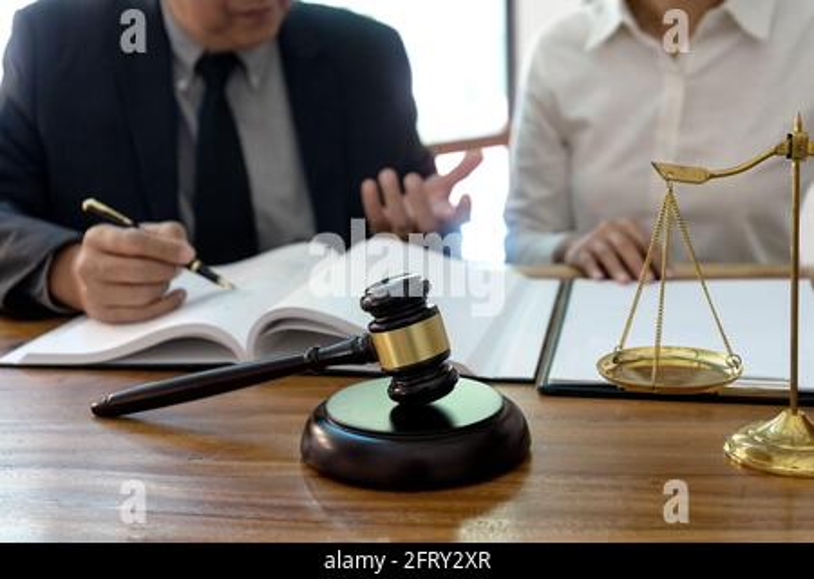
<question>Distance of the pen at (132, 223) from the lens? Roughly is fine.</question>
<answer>~101 centimeters.</answer>
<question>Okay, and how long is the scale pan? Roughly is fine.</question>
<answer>~7 centimeters.</answer>
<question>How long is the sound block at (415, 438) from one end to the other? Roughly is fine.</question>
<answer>~11 centimeters.</answer>
